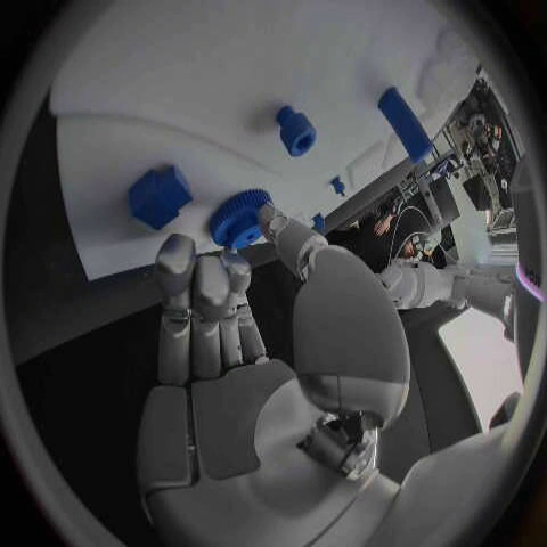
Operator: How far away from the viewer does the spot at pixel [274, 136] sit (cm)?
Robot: 6 cm
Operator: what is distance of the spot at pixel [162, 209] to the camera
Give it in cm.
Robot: 6 cm
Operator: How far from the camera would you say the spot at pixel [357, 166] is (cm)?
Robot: 15 cm
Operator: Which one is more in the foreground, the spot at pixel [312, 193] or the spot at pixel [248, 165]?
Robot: The spot at pixel [248, 165]
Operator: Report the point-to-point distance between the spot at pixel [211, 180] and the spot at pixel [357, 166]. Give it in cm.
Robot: 16 cm
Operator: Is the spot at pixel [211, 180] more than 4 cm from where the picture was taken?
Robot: Yes
